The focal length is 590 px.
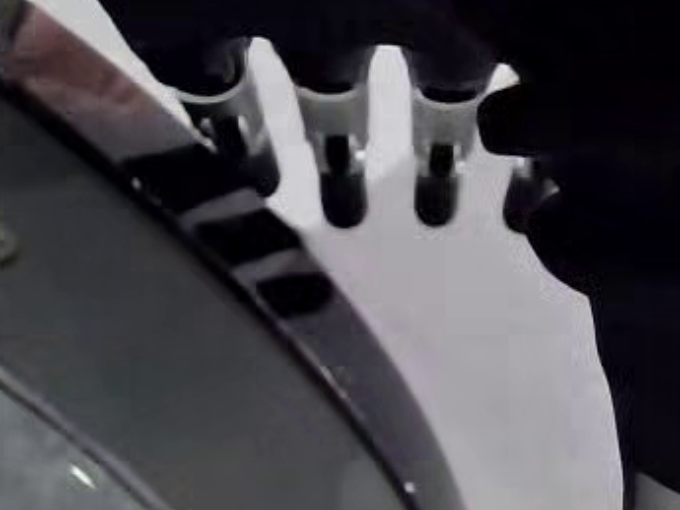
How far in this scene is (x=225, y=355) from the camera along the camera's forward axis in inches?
3.09

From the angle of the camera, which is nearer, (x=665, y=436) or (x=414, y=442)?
(x=665, y=436)

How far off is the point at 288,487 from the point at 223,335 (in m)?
0.027

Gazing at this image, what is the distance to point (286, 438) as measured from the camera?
82 mm

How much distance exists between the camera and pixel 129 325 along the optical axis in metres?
0.081

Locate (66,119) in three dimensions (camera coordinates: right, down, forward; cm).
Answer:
(-2.9, -1.4, 7.1)

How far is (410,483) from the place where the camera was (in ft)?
0.270

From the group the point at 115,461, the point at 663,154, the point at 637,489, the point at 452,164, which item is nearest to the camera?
the point at 663,154

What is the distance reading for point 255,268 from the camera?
7.7 centimetres

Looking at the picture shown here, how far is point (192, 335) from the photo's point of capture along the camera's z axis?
79mm

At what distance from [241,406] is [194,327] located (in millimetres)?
13

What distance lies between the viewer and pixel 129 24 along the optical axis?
0.269ft

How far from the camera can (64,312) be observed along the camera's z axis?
83 mm

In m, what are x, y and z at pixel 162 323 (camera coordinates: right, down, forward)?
(-0.022, 0.009, 0.079)

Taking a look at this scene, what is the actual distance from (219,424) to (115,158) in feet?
0.124

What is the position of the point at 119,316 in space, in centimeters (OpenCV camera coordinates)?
(-2.8, 0.8, 8.0)

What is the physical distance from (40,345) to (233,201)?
34 millimetres

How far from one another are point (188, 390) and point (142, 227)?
2.4 centimetres

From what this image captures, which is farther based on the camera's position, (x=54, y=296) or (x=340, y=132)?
(x=340, y=132)

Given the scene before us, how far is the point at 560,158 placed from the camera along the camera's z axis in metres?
0.056

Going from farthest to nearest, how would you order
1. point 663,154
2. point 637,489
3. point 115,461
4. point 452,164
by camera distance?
1. point 452,164
2. point 115,461
3. point 637,489
4. point 663,154

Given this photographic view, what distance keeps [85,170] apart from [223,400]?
0.110 ft
